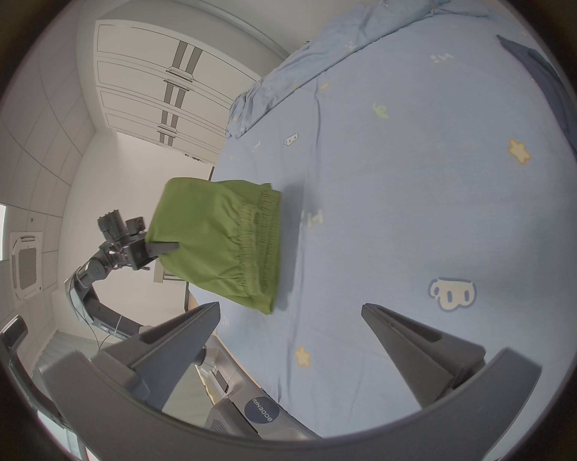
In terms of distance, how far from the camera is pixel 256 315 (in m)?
0.326

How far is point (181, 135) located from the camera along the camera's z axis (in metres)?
1.430

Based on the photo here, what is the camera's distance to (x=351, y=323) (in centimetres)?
18.0

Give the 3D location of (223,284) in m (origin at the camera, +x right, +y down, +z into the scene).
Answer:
(-0.112, 0.094, 0.249)

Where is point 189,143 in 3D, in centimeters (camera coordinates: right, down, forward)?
(-124.3, -110.3, 158.9)

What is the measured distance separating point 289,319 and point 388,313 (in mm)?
230

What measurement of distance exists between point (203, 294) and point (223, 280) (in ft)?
1.767

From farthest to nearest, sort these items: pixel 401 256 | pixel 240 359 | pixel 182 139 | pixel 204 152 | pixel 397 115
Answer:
pixel 204 152, pixel 182 139, pixel 240 359, pixel 397 115, pixel 401 256

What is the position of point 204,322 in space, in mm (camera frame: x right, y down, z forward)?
(-47, 52, 73)

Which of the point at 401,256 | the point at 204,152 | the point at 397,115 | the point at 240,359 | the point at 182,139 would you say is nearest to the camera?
the point at 401,256

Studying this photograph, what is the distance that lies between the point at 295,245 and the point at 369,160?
7.63 inches

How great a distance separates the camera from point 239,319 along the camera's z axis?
37.6 cm

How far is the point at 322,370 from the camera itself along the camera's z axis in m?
0.185

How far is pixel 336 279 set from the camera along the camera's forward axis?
21.4 cm

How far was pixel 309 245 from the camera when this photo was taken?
26.5 centimetres

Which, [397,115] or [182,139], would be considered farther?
[182,139]

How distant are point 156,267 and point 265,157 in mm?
3134

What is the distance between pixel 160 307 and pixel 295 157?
385.3 cm

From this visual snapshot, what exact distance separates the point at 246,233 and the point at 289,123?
1.234 feet

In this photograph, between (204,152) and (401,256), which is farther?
(204,152)

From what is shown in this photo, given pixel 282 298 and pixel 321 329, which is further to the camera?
pixel 282 298

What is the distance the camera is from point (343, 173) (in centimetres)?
24.4

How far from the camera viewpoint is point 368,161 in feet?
0.699
